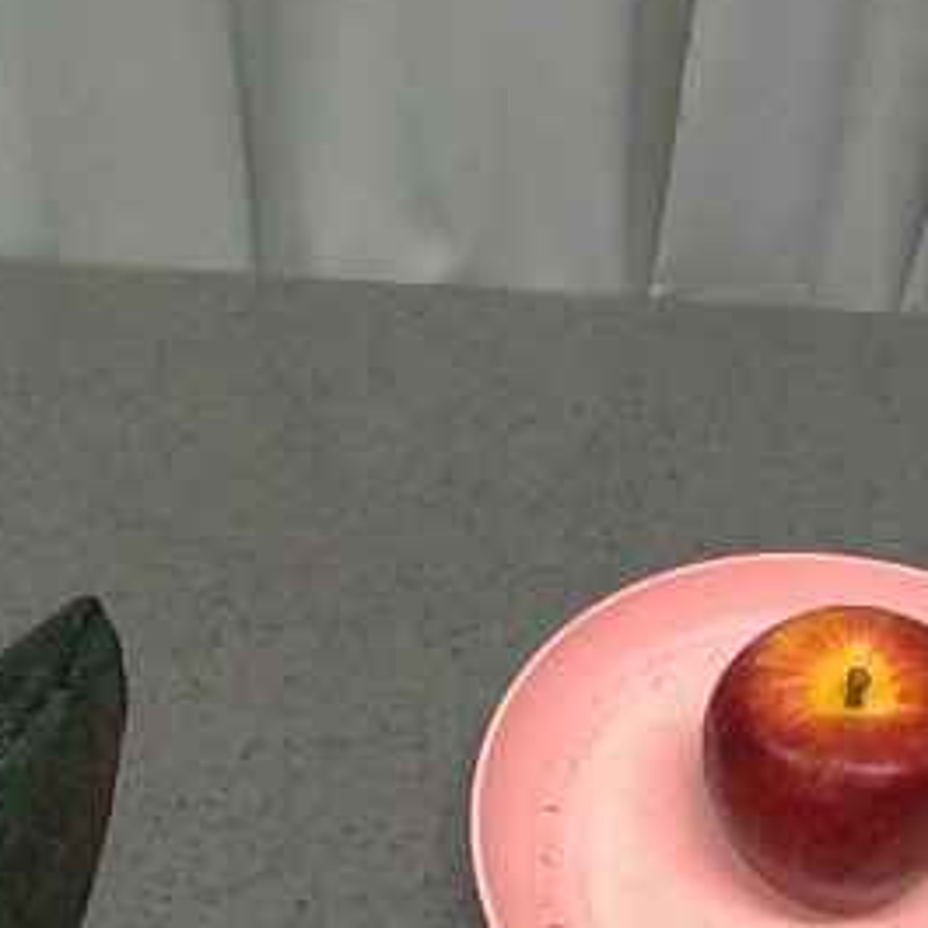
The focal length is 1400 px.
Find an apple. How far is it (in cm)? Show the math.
Location: (852, 751)
Endpoints: (784, 620), (916, 883)
Span in pixels = √((916 − 784)² + (883 − 620)²) = 294 px
True span ≈ 7.8 cm
Distance from the camera = focal length × true span / span in pixels = 1400 × 7.8 / 294 = 37.1 cm
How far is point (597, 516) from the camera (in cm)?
55.9
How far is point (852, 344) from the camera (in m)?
0.681
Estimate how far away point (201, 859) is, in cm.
41.3
